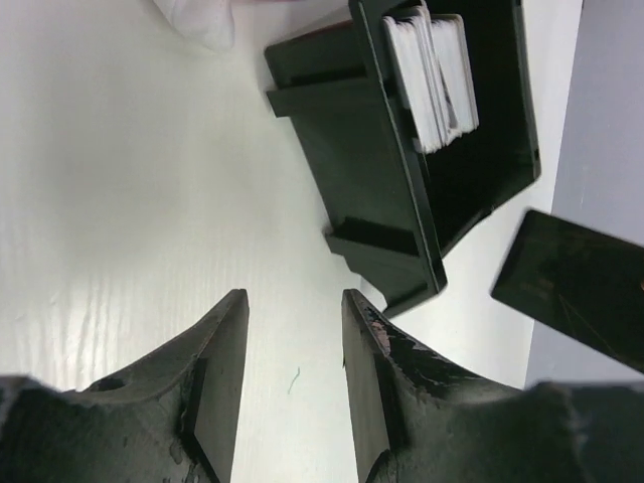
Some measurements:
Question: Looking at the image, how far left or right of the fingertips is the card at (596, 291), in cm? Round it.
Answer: Probably 14 centimeters right.

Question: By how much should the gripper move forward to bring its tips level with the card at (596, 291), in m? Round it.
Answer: About 0.03 meters.

